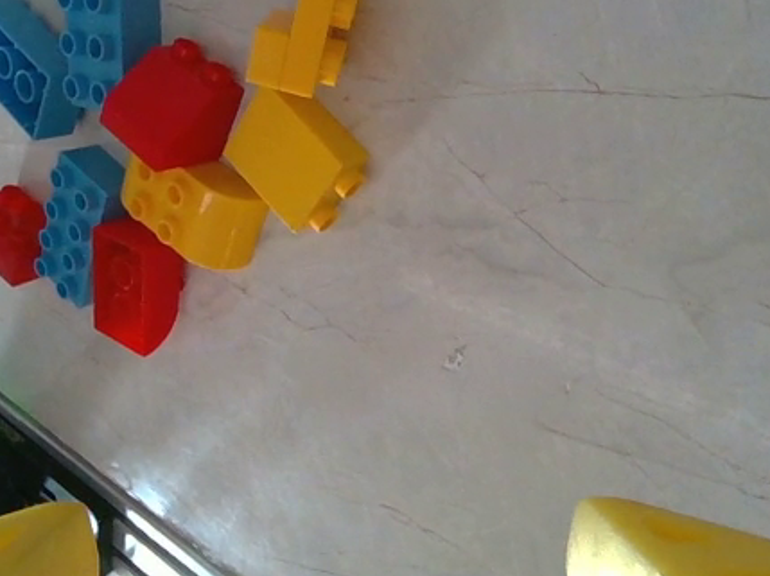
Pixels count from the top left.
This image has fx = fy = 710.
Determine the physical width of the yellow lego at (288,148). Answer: approx. 41 mm
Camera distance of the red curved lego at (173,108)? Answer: approx. 233 mm
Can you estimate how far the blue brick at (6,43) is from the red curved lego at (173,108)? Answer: approx. 105 mm
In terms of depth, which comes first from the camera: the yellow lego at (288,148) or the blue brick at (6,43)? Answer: the yellow lego
